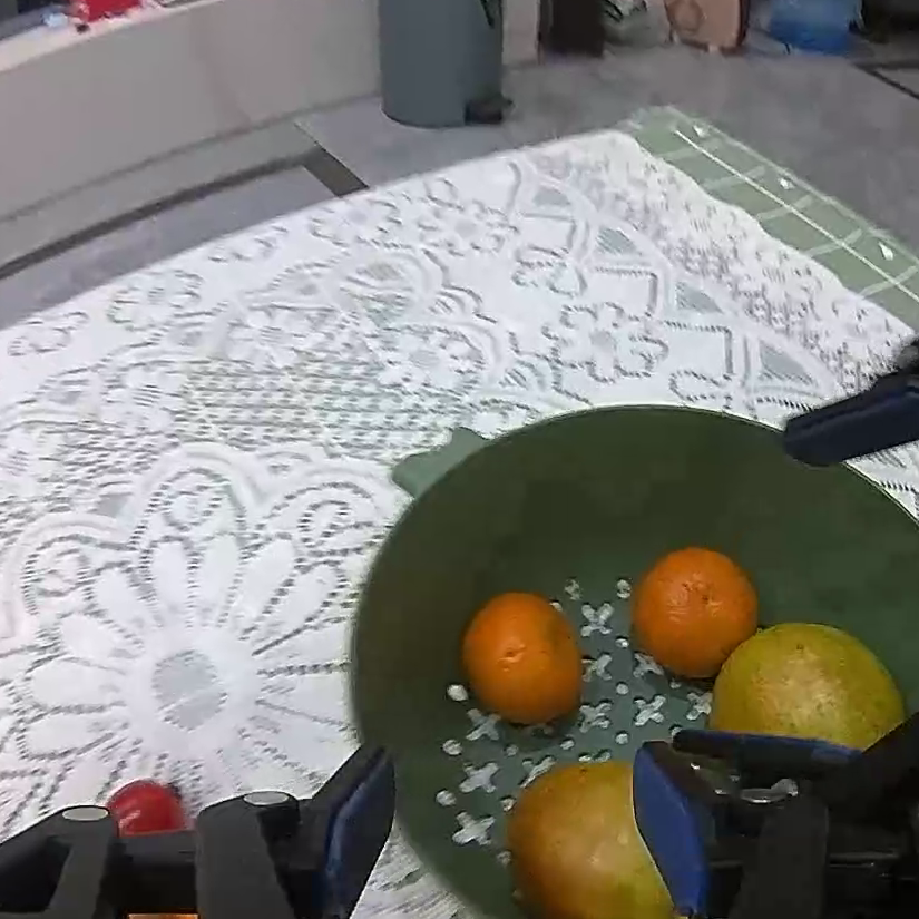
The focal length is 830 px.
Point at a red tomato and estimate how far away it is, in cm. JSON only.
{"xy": [139, 808], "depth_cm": 24.9}
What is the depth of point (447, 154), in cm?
140.8
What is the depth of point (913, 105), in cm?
178.9
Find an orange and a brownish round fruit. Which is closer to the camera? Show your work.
Orange: at (522, 663), depth ≈ 27.3 cm
Brownish round fruit: at (585, 873), depth ≈ 21.4 cm
Comparison: 21.4 < 27.3
Answer: brownish round fruit
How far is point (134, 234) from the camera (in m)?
1.25
